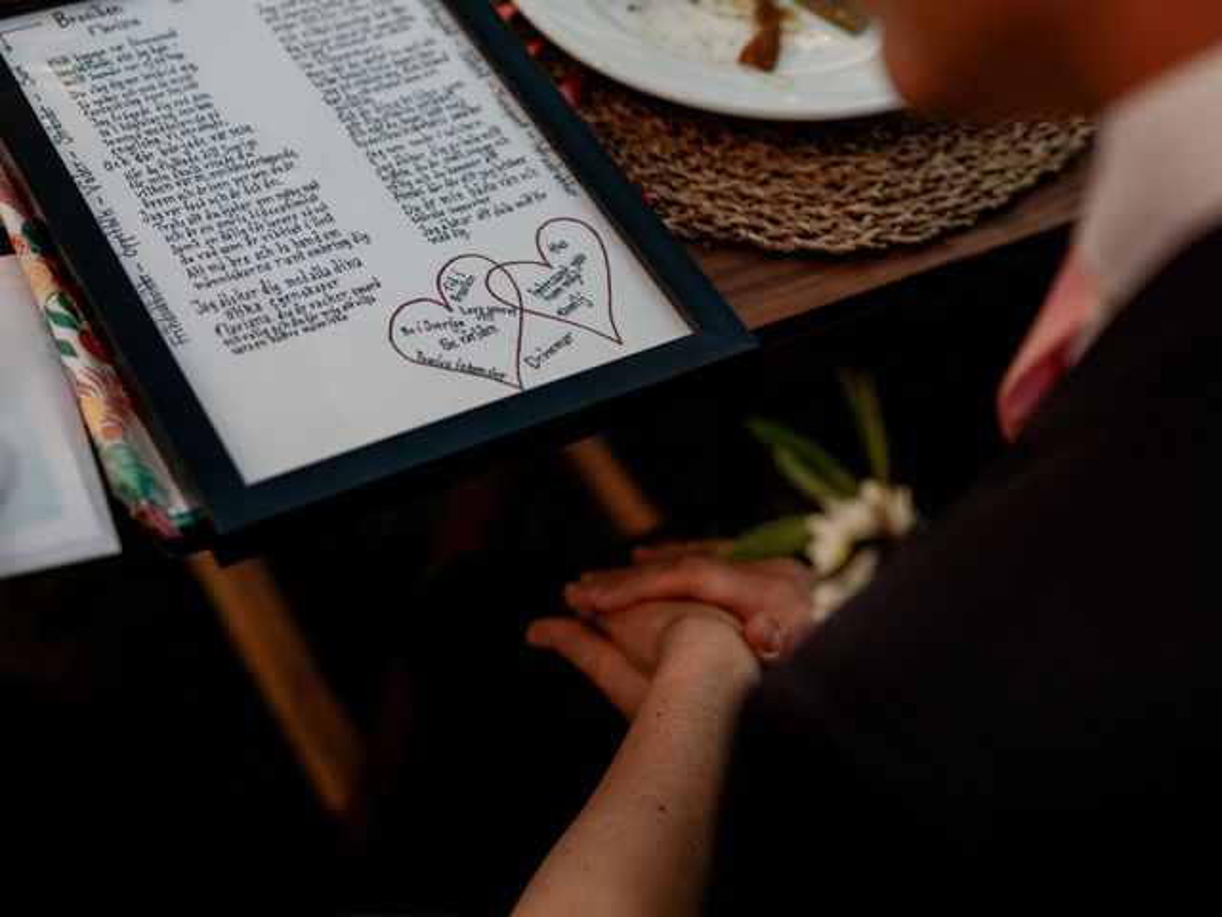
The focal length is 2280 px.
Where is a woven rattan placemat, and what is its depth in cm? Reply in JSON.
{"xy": [818, 167], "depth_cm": 165.1}
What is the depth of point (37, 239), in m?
1.478
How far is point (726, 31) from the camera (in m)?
1.723
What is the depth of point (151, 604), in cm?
234.3
